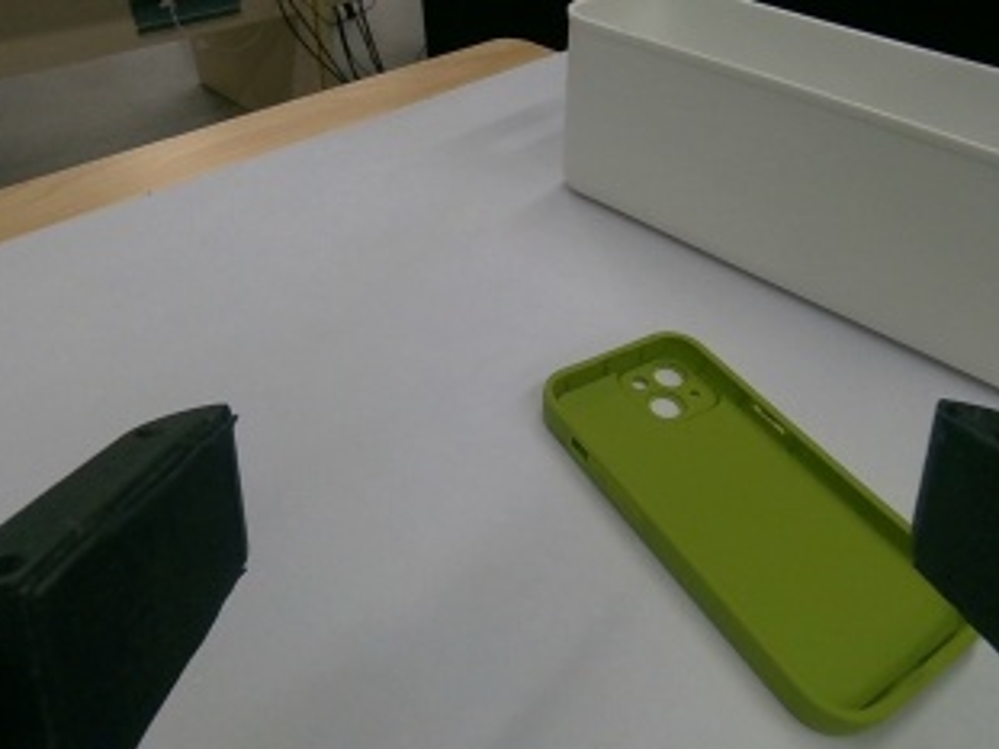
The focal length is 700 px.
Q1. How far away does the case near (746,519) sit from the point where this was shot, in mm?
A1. 239 mm

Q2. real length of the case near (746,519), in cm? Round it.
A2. 15 cm

